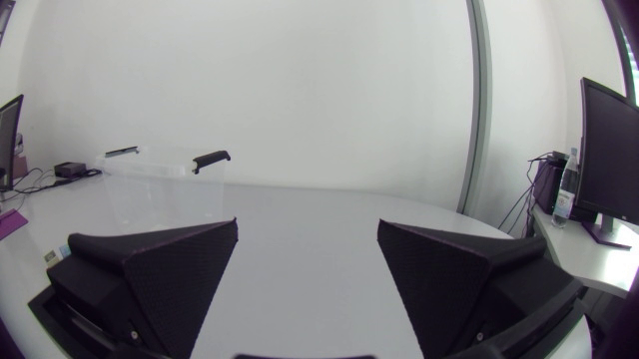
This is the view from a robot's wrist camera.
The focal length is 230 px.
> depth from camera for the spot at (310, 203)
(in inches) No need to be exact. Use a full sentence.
The camera sees the spot at (310, 203) at a depth of 26 in.
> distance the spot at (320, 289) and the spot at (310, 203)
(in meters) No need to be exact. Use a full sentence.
The spot at (320, 289) and the spot at (310, 203) sit about 0.36 m from each other.
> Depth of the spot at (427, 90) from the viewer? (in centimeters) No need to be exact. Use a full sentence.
In camera coordinates, the spot at (427, 90) has a depth of 75 cm.
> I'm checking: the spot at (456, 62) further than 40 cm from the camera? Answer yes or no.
Yes
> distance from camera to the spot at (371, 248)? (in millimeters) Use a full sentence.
Measured from the camera, the spot at (371, 248) is 435 mm away.
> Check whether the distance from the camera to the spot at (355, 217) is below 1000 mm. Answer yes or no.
Yes
